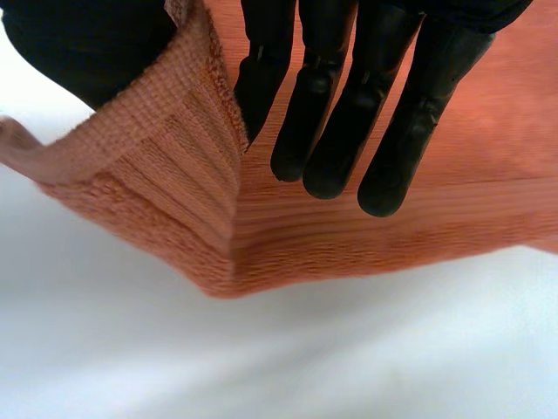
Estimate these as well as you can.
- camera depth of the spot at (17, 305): 15.6cm
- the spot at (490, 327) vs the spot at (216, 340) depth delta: 3.9cm
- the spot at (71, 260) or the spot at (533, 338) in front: The spot at (71, 260)
